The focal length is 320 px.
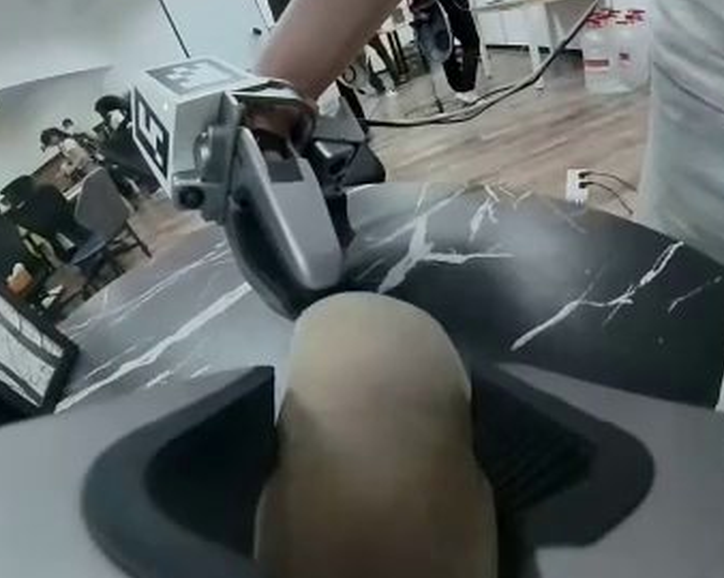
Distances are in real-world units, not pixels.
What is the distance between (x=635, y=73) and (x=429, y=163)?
71.92 inches

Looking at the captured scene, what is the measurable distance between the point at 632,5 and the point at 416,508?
3.601 meters

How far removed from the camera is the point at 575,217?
209 mm

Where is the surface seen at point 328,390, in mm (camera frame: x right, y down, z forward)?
(-10, 32, 102)

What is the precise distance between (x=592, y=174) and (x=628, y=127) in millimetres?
607

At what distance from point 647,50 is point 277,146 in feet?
9.834

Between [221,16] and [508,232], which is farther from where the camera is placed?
[221,16]

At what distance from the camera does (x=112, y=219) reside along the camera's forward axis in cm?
178.9

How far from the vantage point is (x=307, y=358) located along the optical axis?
0.371 ft

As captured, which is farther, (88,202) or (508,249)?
(88,202)

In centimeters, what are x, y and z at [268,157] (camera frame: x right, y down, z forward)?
(-5.4, -7.3, 16.8)

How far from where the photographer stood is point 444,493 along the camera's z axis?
8.1cm

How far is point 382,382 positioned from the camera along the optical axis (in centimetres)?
10.1

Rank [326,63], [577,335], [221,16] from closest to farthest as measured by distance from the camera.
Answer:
[577,335] < [326,63] < [221,16]

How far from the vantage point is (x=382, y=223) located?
28.8cm

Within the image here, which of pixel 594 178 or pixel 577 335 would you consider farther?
pixel 594 178

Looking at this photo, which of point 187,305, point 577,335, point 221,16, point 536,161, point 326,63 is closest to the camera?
point 577,335

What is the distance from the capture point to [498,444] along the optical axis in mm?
79

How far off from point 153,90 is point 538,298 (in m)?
0.261

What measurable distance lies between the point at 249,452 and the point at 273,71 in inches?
9.43

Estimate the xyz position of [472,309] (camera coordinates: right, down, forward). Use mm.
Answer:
(66, 14, 193)

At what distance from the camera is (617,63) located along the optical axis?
1616 mm

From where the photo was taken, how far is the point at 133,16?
2.864m
